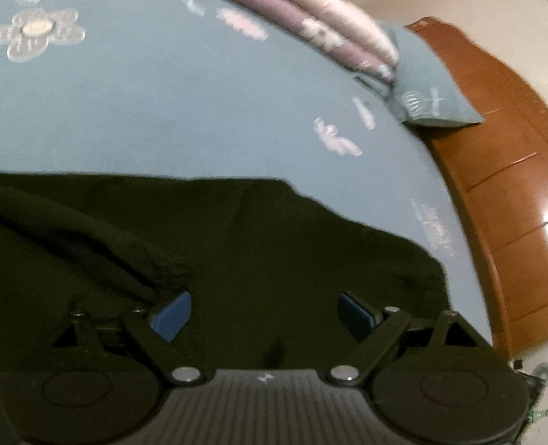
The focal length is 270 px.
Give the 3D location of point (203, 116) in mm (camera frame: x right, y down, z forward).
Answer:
(-80, -122, 285)

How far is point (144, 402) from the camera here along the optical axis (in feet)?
0.144

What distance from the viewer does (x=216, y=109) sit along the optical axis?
30.5 cm

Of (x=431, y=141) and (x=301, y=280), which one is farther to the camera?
(x=431, y=141)

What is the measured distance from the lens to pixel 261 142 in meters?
0.323

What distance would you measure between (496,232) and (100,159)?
1.052 meters

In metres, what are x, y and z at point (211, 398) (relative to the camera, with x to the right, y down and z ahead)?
(-0.014, 0.039, 0.049)

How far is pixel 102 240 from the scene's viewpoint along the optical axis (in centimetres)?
13.3

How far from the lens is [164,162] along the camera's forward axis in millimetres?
228

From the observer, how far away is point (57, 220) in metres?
0.121

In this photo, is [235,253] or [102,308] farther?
[235,253]

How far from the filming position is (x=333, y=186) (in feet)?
1.221

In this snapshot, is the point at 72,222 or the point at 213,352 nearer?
the point at 72,222

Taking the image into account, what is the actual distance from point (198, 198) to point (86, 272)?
0.108 meters

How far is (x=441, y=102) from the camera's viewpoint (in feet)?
2.635

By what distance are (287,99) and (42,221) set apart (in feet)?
1.325

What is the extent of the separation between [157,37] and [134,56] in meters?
0.082
